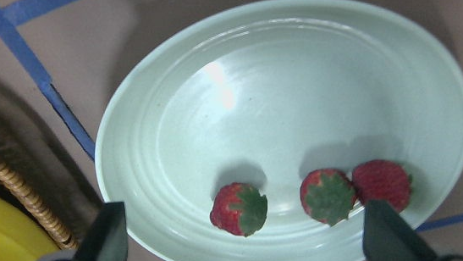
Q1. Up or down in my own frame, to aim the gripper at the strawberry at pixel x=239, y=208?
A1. Down.

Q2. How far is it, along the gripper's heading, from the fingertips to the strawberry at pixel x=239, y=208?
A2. About 0.070m.

